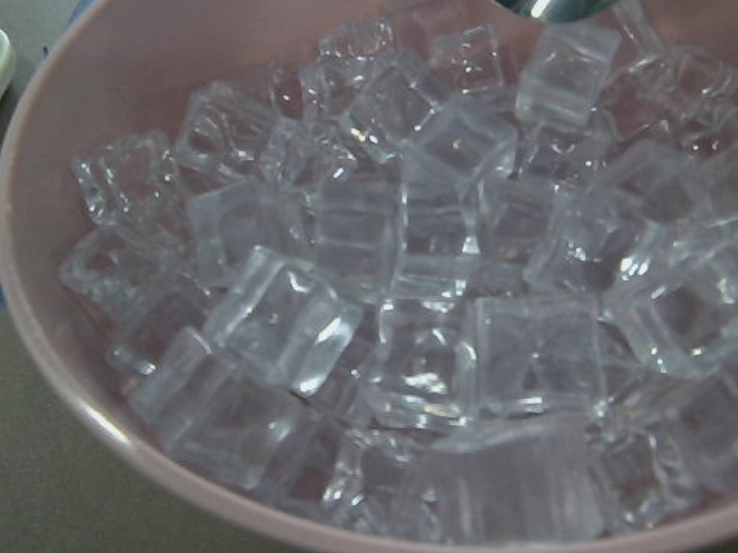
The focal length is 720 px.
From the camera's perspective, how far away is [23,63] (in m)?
0.337

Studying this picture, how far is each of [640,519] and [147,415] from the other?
9.0 centimetres

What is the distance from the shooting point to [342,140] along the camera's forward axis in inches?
7.83

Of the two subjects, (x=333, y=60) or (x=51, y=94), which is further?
(x=333, y=60)

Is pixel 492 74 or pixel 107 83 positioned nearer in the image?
pixel 107 83

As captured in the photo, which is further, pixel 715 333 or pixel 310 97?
pixel 310 97

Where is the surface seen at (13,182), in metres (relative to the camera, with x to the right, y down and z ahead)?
(-0.075, -0.020, 0.152)

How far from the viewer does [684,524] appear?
0.097 metres

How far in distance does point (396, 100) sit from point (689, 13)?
0.288 ft

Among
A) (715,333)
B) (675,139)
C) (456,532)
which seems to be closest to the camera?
(456,532)

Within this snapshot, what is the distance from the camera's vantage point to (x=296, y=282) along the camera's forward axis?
0.151 metres

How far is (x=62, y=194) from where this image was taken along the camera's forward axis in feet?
0.545

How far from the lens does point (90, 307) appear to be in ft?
0.493

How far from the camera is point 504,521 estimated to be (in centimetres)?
12.2

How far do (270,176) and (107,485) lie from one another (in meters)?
0.104

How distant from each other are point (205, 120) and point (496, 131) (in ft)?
0.258

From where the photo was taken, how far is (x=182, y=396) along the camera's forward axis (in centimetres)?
13.7

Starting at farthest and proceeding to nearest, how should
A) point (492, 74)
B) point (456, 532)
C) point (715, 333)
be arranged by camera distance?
1. point (492, 74)
2. point (715, 333)
3. point (456, 532)

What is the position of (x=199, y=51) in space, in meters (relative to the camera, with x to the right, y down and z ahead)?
(-0.049, -0.066, 0.207)

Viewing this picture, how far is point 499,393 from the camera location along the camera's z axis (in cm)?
14.5

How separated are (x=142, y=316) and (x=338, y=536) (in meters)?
0.074

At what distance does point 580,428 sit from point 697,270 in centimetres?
4.6

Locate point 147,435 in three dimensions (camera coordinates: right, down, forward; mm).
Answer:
(-39, 28, 128)
